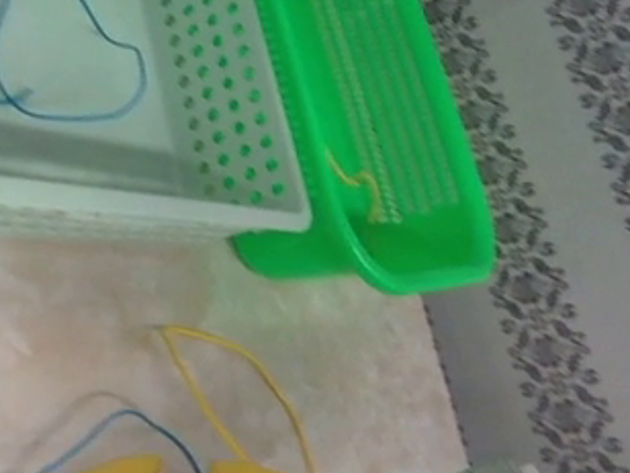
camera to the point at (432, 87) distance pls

27.1 in

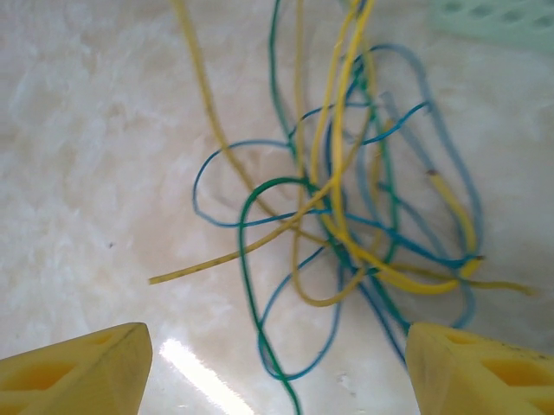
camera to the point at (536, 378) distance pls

2.6 in

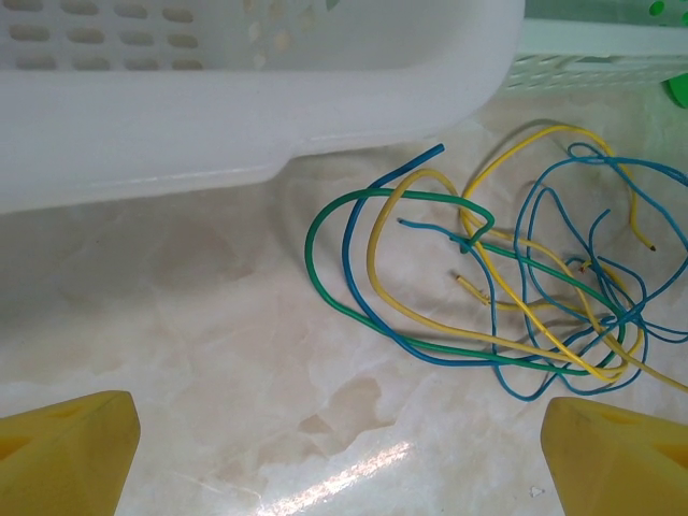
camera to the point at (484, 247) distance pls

8.7 in

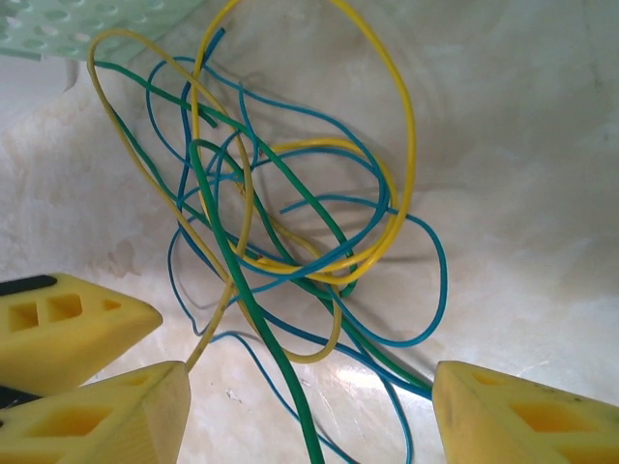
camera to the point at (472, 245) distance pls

5.1 in

